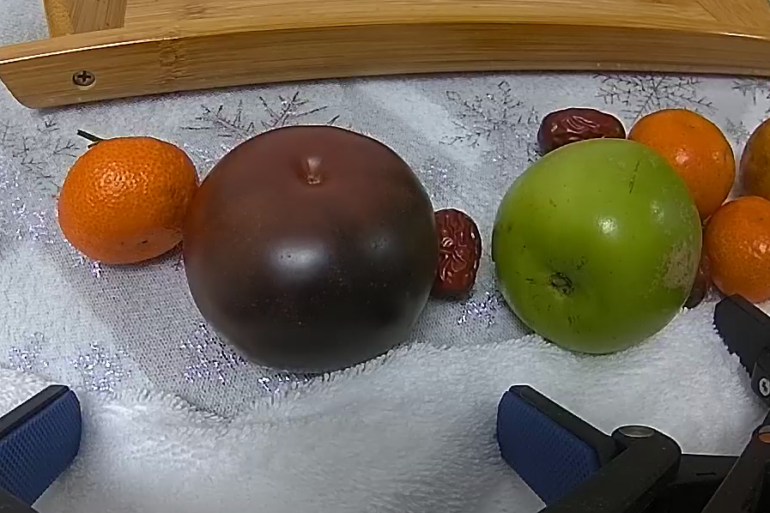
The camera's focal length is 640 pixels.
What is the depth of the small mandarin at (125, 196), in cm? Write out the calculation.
Physical size: about 3.6 cm
Edges: (107, 264), (143, 136)
Size in pixels = sqrt((143 - 107)^2 + (264 - 136)^2) = 133 px
Distance = focal length * physical size / size in pixels = 640 * 3.6 / 133 = 17.3 cm
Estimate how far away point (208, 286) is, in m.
0.148
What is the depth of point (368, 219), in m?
0.146
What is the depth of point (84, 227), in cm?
16.2
